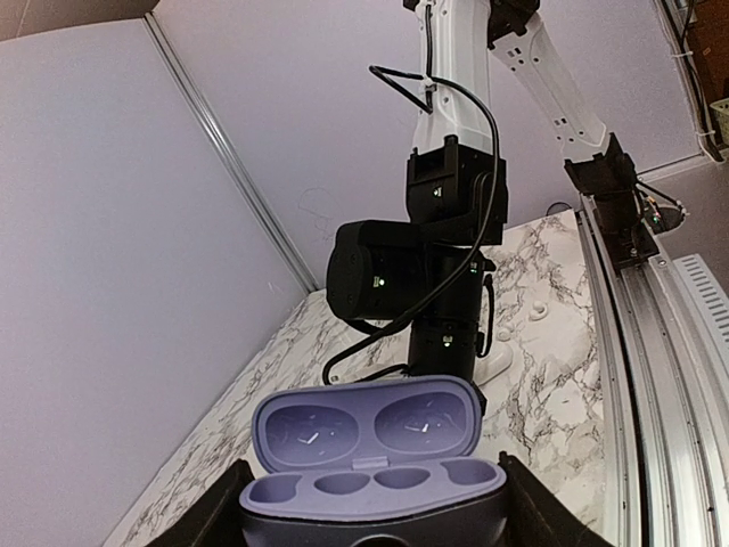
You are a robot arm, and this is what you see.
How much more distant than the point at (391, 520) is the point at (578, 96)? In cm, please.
31.1 cm.

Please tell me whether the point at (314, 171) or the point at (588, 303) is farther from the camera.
The point at (314, 171).

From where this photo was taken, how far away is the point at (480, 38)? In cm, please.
28.5 cm.

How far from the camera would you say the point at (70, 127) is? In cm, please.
58.8 cm.

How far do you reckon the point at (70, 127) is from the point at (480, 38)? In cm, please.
79.4 cm.

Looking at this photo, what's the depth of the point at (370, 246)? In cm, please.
25.3 cm.

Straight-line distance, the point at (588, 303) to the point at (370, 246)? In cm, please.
31.4 cm.

